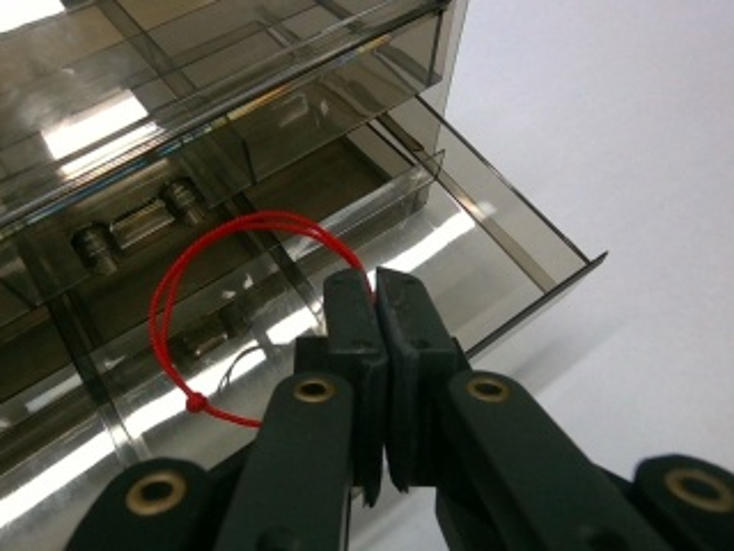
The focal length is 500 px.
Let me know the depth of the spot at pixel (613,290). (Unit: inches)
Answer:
8.8 in
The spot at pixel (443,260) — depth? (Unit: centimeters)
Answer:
22.7 cm
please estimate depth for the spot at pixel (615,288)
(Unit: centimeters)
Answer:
22.3 cm
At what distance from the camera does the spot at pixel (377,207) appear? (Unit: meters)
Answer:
0.189 m
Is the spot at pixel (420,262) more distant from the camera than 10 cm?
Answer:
yep
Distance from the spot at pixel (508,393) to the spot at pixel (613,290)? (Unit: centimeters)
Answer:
17.5 cm
